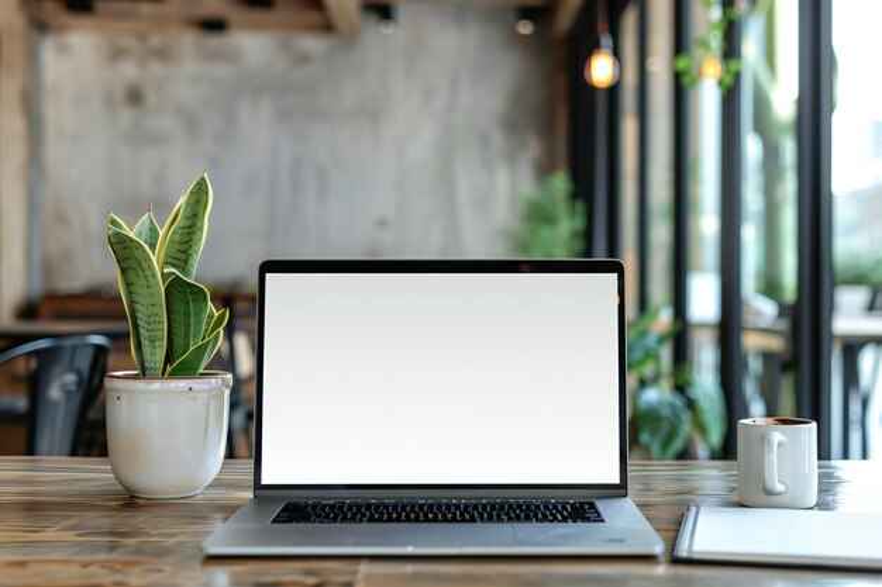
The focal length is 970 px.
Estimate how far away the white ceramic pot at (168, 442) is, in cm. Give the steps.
Endpoints: (106, 434), (227, 434)
Real size: about 14.0 cm
Size in the image = 227 - 106 = 121 px
Depth = focal length * real size / size in the image = 970 * 14.0 / 121 = 112.2 cm
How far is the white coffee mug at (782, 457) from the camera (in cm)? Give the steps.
Endpoints: (777, 417), (777, 508)
Real size: about 10.0 cm
Size in the image = 508 - 417 = 91 px
Depth = focal length * real size / size in the image = 970 * 10.0 / 91 = 106.6 cm
